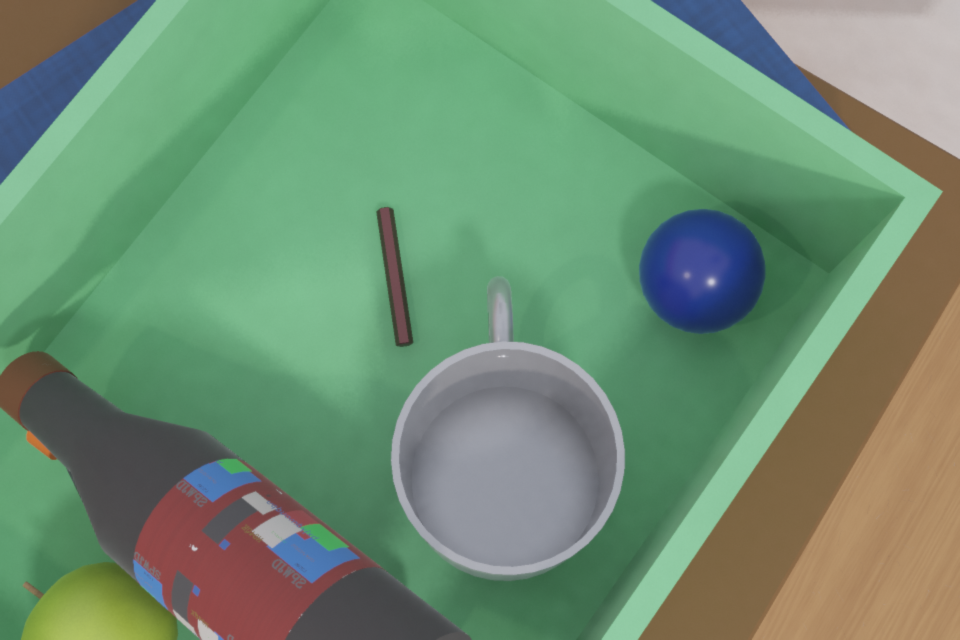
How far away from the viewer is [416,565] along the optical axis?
596 millimetres

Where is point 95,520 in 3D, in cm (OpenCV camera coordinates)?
(-14.4, 7.5, 49.2)

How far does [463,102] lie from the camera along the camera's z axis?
2.118 feet

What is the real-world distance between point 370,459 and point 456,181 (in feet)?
0.46

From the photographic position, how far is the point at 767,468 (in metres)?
0.61

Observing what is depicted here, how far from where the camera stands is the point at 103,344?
24.40 inches

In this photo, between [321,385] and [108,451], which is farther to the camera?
[321,385]

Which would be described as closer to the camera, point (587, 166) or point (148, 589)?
point (148, 589)

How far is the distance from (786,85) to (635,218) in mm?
104

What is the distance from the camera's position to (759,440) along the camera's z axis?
49.1 cm

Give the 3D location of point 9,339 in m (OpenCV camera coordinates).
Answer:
(-0.208, 0.009, 0.579)

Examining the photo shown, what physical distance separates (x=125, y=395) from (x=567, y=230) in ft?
0.73

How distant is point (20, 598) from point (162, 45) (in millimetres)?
257

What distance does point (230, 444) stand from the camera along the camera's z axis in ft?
2.00

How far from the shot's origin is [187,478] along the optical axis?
1.574 ft

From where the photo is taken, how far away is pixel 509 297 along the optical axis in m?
0.55

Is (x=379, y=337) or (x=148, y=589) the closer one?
(x=148, y=589)

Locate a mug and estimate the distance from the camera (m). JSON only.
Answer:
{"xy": [507, 454], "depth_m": 0.603}
